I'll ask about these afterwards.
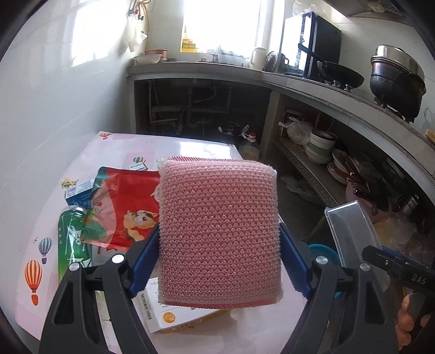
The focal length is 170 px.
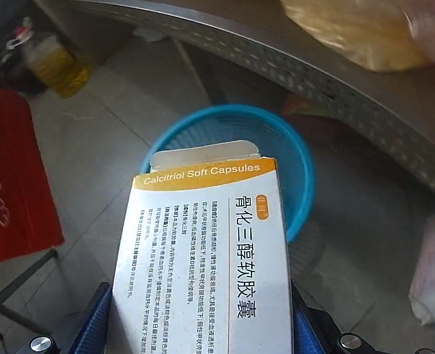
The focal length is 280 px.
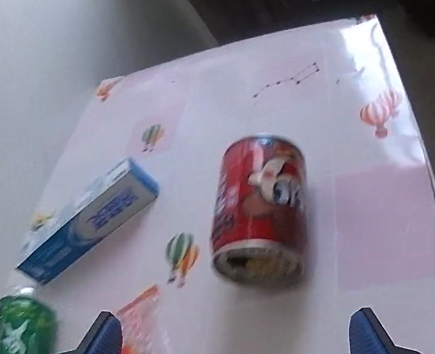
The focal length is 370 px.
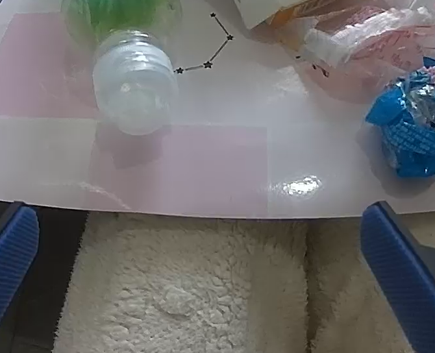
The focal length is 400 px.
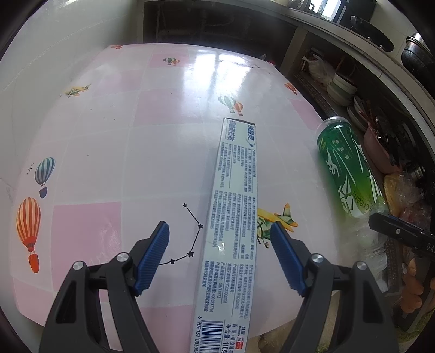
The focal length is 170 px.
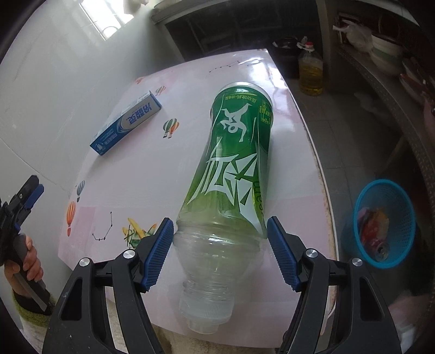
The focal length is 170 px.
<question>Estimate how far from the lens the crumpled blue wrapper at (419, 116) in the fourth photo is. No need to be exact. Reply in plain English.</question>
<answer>From the lens, the crumpled blue wrapper at (419, 116) in the fourth photo is about 0.17 m away.</answer>
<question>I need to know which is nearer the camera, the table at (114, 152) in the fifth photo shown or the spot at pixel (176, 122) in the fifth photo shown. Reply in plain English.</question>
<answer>Measured from the camera, the closer of the table at (114, 152) in the fifth photo shown and the spot at pixel (176, 122) in the fifth photo shown is the table at (114, 152) in the fifth photo shown.</answer>
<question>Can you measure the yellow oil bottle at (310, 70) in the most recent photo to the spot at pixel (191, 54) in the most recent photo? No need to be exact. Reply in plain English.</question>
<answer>Going straight from the yellow oil bottle at (310, 70) in the most recent photo to the spot at pixel (191, 54) in the most recent photo covers 0.86 m.</answer>
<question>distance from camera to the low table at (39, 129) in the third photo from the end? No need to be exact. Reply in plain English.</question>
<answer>The range from the camera to the low table at (39, 129) in the third photo from the end is 0.20 m.</answer>
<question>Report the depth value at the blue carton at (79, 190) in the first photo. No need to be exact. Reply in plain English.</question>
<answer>The camera depth at the blue carton at (79, 190) in the first photo is 0.24 m.</answer>
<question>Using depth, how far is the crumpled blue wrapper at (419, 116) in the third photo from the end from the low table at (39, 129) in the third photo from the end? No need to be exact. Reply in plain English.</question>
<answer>Going straight from the crumpled blue wrapper at (419, 116) in the third photo from the end to the low table at (39, 129) in the third photo from the end covers 0.19 m.</answer>
